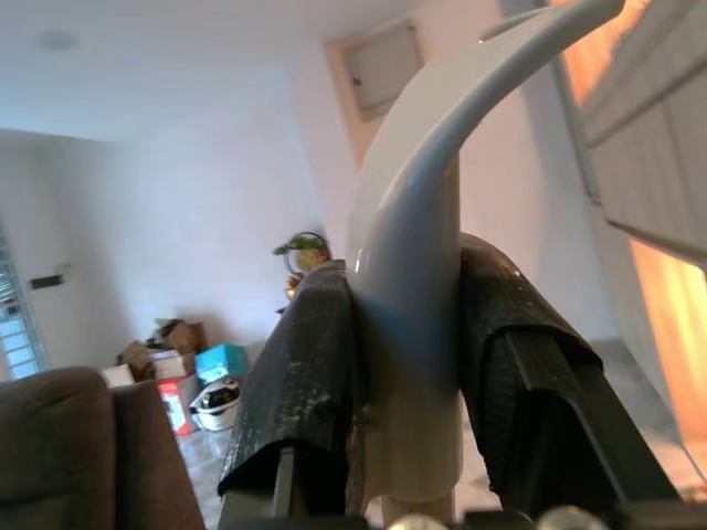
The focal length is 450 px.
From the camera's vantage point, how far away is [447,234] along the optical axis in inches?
2.79

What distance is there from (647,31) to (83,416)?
1.336m

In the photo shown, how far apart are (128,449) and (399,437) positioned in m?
1.008

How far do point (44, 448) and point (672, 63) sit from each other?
1.350m

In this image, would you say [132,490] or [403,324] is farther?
[132,490]

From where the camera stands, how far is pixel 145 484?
90.9 centimetres

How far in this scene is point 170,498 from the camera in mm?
936

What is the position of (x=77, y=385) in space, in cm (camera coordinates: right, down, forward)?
(-54.2, 24.8, 88.6)

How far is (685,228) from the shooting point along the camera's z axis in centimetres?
90.5

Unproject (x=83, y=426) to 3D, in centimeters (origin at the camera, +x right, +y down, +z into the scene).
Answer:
(-51.5, 31.9, 86.0)

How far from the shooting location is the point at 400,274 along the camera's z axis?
73mm

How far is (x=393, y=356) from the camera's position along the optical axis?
0.079 m

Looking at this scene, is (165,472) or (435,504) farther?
(165,472)

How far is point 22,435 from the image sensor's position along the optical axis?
852 millimetres

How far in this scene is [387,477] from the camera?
9.0cm

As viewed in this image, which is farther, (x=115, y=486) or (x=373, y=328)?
(x=115, y=486)

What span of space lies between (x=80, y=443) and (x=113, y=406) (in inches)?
3.34

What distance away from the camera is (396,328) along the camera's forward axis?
7.7 centimetres

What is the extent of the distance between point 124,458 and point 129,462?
1.3 centimetres

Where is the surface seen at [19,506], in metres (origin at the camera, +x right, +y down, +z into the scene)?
(-0.611, 0.452, 0.831)
